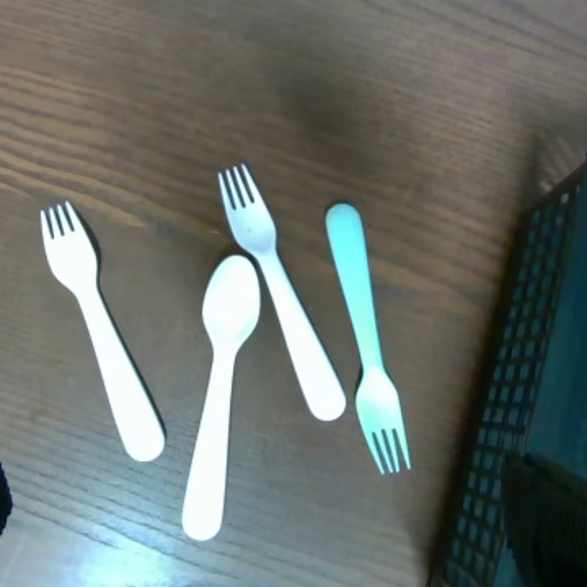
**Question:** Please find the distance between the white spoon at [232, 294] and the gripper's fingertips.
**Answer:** 8.6 in

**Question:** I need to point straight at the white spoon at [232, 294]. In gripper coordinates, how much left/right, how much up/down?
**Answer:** 0.3 in to the left; 2.6 in down

